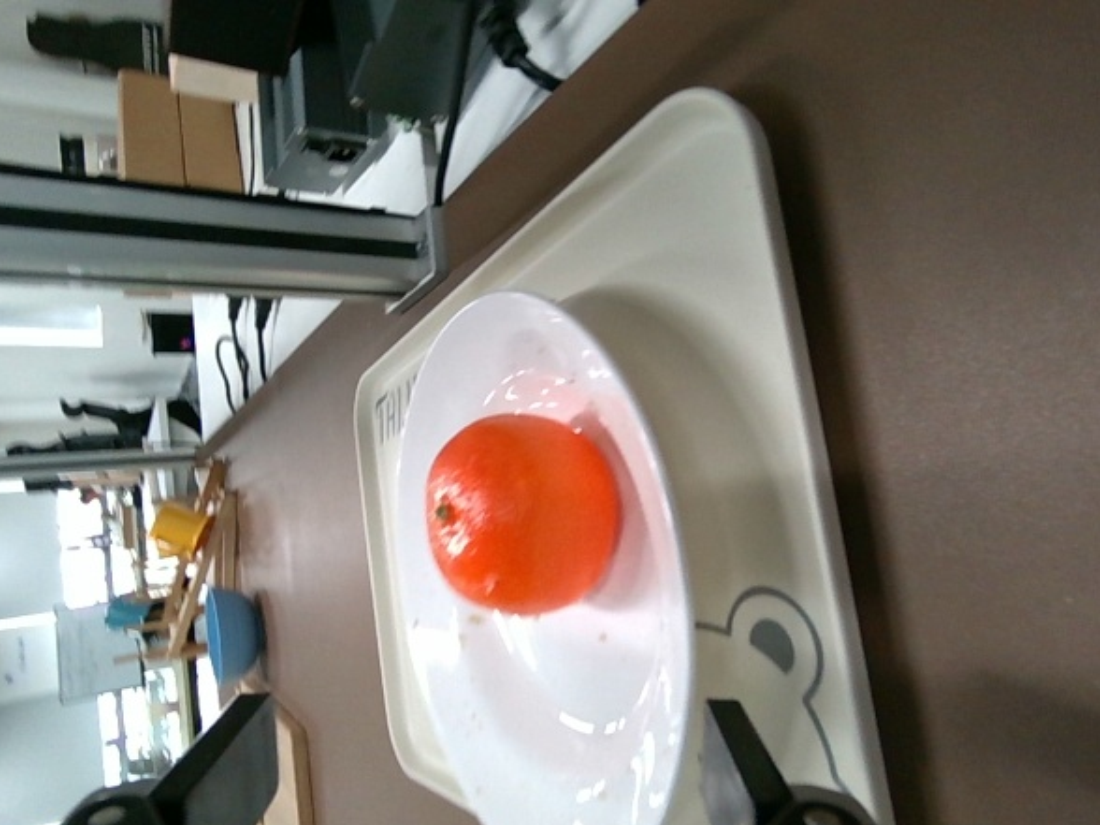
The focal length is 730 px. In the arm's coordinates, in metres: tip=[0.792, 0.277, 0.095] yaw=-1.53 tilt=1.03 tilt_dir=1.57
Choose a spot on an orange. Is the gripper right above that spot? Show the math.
Orange: at (524, 509)
Where the gripper would land: (777, 637)
Offset right in the image ≈ -0.070 m
Offset up in the image ≈ 0.034 m
Image right, in the arm's axes = (cos(yaw), sin(yaw)) = (cos(-1.53), sin(-1.53)) = (0.041, -0.999)
Image up, in the arm's axes = (-sin(yaw), cos(yaw)) = (0.999, 0.041)
Move = offset right · image right + offset up · image up = -0.070 · (0.041, -0.999) + 0.034 · (0.999, 0.041) = (0.031, 0.071) m
New position = tip + move = (0.792, 0.277) + (0.031, 0.071) = (0.823, 0.348) m
Length of the move = √(0.031² + 0.071²) = 0.077 m
Lined up (within 0.02 m)? 0.077 ≥ 0.02, so no
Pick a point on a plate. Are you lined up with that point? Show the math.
Plate: at (558, 706)
Where the gripper would land: (777, 637)
Offset right in the image ≈ -0.111 m
Offset up in the image ≈ -0.061 m
Image right, in the arm's axes = (cos(yaw), sin(yaw)) = (cos(-1.53), sin(-1.53)) = (0.041, -0.999)
Image up, in the arm's axes = (-sin(yaw), cos(yaw)) = (0.999, 0.041)
Move = offset right · image right + offset up · image up = -0.111 · (0.041, -0.999) + (-0.061) · (0.999, 0.041) = (-0.065, 0.108) m
New position = tip + move = (0.792, 0.277) + (-0.065, 0.108) = (0.727, 0.385) m
Length of the move = √((-0.065)² + 0.108²) = 0.126 m
Lined up (within 0.02 m)? 0.126 ≥ 0.02, so no
